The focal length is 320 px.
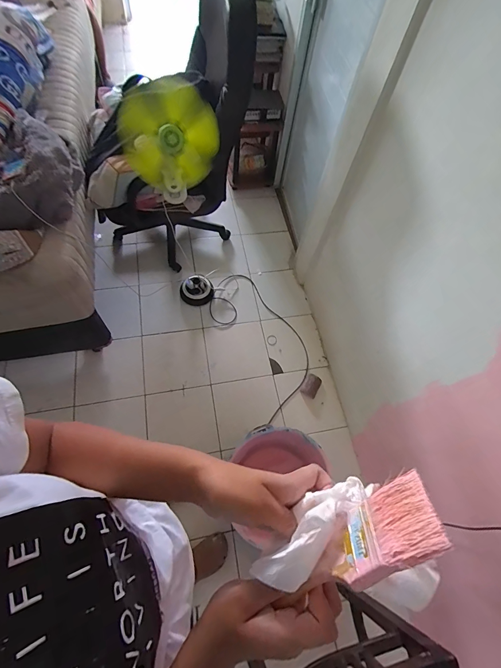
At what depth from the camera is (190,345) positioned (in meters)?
1.66

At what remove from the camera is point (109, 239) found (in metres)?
1.92

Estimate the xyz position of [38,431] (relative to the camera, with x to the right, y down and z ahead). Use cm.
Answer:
(-24.5, 11.2, 37.6)

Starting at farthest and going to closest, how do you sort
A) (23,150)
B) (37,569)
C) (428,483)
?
(23,150), (428,483), (37,569)

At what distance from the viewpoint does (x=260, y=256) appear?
190.4 cm

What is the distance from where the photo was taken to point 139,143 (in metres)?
1.25

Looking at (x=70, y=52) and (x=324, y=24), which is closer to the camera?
(x=324, y=24)

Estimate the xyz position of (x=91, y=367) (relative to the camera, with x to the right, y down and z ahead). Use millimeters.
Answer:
(-762, 161, 1556)

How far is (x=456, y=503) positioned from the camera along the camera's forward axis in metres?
0.85

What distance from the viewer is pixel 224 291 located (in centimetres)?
178.7

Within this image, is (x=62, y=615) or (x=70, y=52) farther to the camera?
(x=70, y=52)

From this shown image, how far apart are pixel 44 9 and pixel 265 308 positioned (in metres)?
1.77

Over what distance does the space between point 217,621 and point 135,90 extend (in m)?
1.60

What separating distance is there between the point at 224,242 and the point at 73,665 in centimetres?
190.5

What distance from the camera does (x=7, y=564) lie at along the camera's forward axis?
208 mm

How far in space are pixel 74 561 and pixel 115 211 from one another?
4.813ft

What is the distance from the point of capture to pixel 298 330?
173.0cm

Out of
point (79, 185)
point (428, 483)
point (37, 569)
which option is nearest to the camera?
point (37, 569)

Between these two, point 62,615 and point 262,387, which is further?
point 262,387

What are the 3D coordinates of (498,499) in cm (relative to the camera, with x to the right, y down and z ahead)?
(56.5, 37.8, 74.0)

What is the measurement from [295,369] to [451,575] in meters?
0.96

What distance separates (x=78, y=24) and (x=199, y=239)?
4.009ft

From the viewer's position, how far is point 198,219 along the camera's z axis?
6.166 ft
